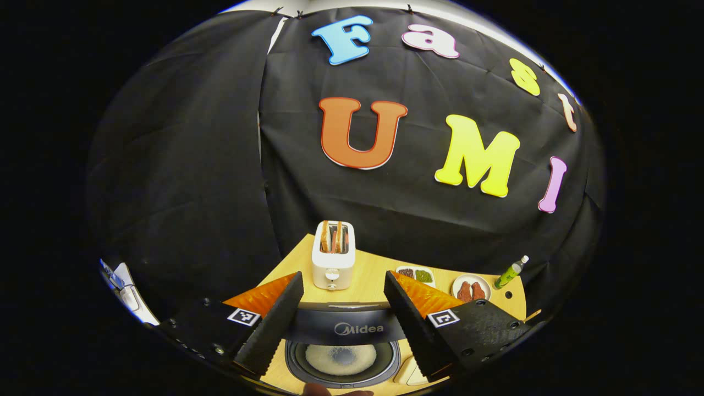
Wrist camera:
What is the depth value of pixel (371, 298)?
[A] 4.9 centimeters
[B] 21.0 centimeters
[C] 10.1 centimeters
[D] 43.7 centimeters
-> D
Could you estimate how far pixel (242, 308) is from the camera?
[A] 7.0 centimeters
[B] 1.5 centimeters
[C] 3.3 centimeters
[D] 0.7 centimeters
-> A
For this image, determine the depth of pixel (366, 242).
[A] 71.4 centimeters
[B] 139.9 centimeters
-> A
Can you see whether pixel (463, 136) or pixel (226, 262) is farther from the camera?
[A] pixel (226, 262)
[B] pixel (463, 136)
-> A
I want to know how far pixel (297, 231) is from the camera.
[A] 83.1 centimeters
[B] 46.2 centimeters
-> A
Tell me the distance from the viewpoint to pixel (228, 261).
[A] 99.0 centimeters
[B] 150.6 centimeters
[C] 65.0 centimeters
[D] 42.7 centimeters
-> C
